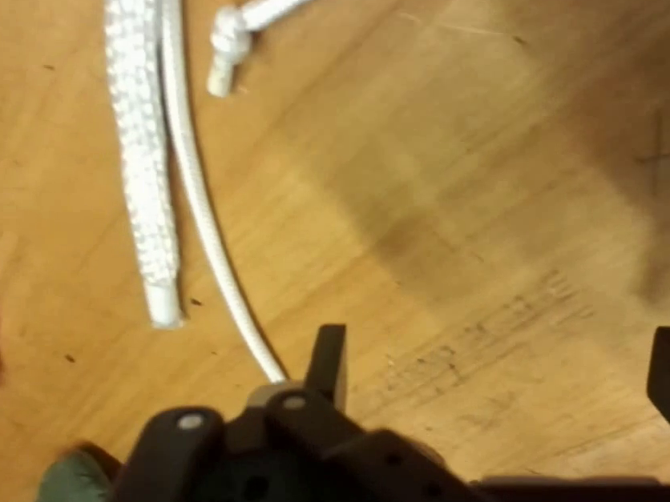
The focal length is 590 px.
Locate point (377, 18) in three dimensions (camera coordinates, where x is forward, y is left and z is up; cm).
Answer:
(15.4, -1.1, 6.0)

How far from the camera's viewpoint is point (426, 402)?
23.4 cm

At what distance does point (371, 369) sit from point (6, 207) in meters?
0.16

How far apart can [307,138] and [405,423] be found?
0.13 m

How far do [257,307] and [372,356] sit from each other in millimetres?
49

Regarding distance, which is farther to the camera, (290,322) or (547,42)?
(290,322)

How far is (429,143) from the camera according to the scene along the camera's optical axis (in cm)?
16.9

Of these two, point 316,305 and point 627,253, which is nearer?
point 627,253

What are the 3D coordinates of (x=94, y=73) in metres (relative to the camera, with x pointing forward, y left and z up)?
(0.193, 0.074, 0.055)

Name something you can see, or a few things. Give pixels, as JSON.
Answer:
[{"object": "rope", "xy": [143, 154]}]

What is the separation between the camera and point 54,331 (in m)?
0.29

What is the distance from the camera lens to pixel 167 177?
20.4cm

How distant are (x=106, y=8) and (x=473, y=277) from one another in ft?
0.44

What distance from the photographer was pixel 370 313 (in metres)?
0.22

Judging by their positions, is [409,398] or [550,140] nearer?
[550,140]

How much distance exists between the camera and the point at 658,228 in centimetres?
16.0

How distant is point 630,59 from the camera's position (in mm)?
139

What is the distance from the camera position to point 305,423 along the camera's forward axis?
110 millimetres
